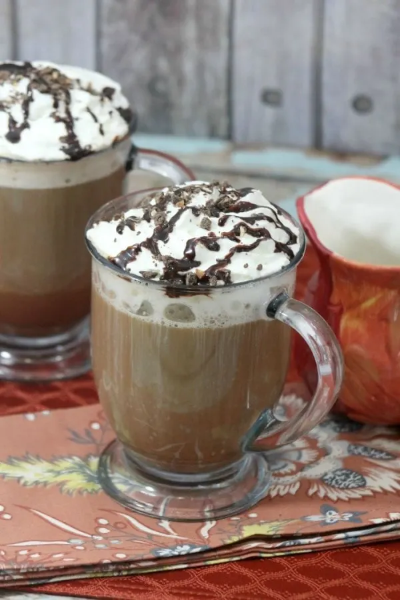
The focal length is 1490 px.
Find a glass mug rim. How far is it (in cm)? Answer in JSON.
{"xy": [183, 288], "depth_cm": 59.8}
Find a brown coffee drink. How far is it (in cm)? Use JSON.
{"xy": [189, 322], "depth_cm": 61.0}
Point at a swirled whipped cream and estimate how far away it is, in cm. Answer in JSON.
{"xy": [199, 235], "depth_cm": 61.6}
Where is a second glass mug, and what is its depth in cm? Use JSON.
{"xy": [198, 385], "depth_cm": 62.2}
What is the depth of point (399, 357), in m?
0.682
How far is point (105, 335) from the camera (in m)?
0.640
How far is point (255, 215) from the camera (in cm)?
63.1
